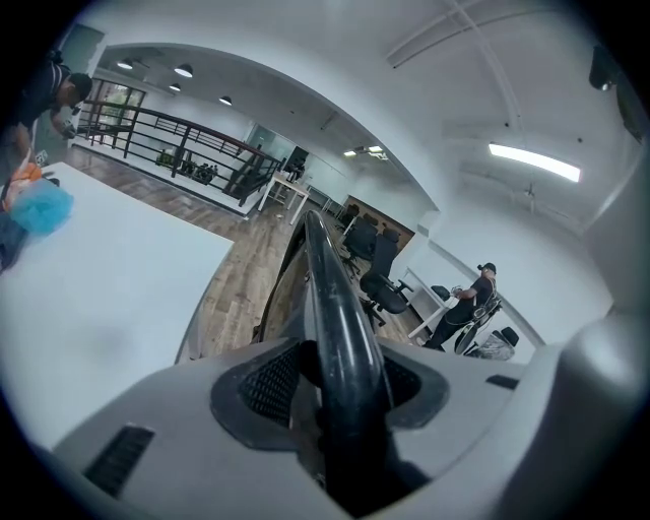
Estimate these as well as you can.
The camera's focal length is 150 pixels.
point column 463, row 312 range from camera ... 1.53 meters
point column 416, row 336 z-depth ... 2.25 meters
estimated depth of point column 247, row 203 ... 2.51 meters
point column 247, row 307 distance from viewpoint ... 1.09 meters
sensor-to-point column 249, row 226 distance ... 2.09 meters
